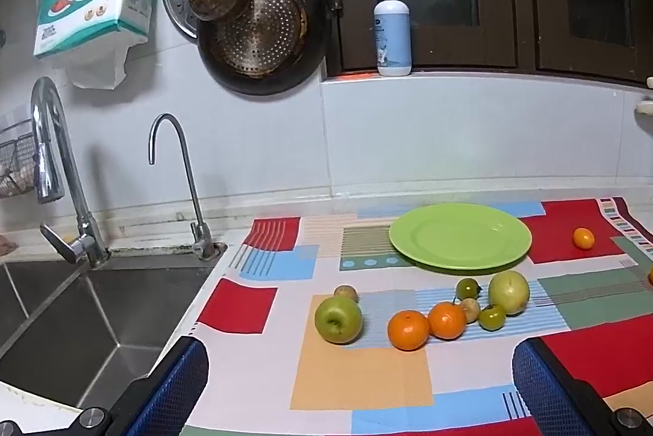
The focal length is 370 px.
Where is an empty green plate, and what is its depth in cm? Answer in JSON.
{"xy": [459, 236], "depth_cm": 56.6}
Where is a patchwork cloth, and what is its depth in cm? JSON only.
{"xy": [382, 434], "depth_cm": 27.1}
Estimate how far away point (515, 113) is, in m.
0.595
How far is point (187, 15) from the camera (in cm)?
51.2
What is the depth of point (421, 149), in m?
0.629
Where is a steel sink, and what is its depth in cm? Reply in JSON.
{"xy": [51, 325], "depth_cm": 44.2}
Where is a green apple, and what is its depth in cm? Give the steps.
Location: (338, 319)
Endpoints: (338, 295), (338, 344)
Apparent span = 344 - 295 = 49 px
Actual span ~ 4.9 cm
Distance from the camera = focal length * actual span / apparent span = 370 * 4.9 / 49 = 37.0 cm
